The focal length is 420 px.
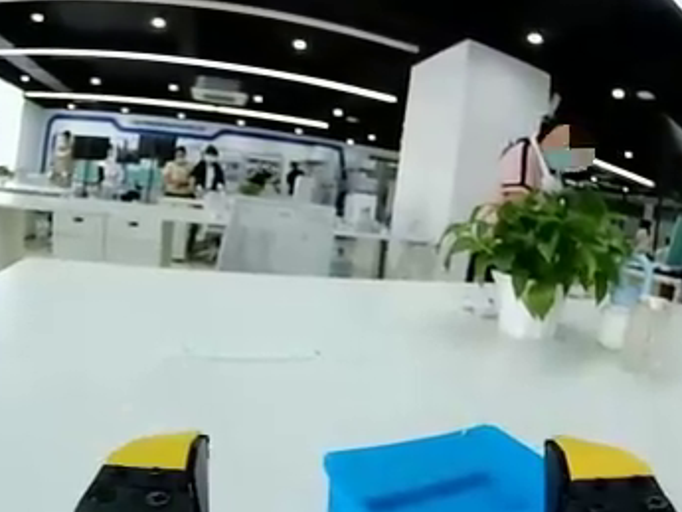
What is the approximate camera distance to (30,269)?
2.643 ft

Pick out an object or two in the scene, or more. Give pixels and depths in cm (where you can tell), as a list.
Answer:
- white table (24, 398)
- blue container (437, 505): 30.3 cm

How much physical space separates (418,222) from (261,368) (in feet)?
9.60

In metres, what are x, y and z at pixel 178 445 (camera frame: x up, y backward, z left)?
(-0.049, -0.094, 0.043)

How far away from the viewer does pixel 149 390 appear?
0.44 m

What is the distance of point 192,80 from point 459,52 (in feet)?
11.55

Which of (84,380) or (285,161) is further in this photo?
(285,161)

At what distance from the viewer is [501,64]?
2952 mm

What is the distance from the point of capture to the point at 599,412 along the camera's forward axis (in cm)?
47.0

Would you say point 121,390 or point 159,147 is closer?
point 121,390

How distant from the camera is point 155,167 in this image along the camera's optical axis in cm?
473.4

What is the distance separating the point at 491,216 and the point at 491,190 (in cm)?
239.3

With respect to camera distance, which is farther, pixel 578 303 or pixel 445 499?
pixel 578 303

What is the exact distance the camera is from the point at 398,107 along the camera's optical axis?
4.92m

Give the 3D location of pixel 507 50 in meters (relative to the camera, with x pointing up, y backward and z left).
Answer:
(1.804, -3.134, -1.428)

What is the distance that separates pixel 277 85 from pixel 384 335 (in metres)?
4.80

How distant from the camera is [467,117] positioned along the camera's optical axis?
294.0cm

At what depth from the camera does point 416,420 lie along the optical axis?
46.0 centimetres
